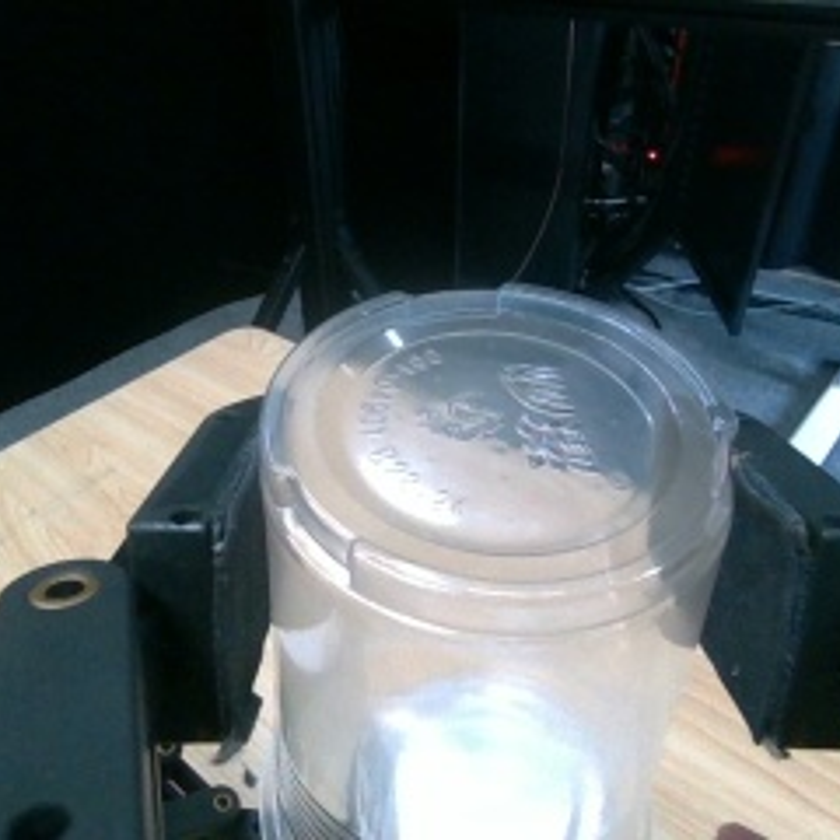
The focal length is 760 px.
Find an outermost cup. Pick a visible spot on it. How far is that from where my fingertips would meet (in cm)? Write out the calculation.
Where the fingertips would meet: at (458, 463), depth ≈ 11.2 cm
Outermost cup: at (495, 432), depth ≈ 8.8 cm
Forward = object depth - fingertip depth = 8.8 - 11.2 = -2.4 cm
Right of the fingertips ≈ 0.2 cm
Down from the fingertips ≈ -0.5 cm
Straight-line distance = √(forward² + right² + down²) = √((-2.4)² + 0.2² + (-0.5)²) = 2.5 cm
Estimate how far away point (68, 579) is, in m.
0.072
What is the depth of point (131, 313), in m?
1.451
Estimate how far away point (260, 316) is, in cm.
155.2
